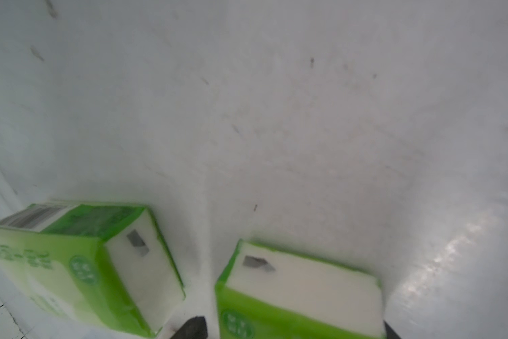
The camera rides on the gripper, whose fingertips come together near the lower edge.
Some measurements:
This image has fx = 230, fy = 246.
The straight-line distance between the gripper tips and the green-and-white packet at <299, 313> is 3.5 cm.
